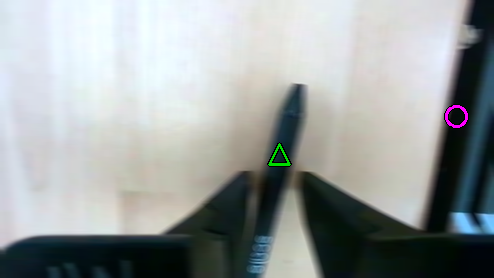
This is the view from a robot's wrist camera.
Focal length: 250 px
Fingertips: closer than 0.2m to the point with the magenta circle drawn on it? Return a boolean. true
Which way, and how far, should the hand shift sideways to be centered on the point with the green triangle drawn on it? right: 0.002m
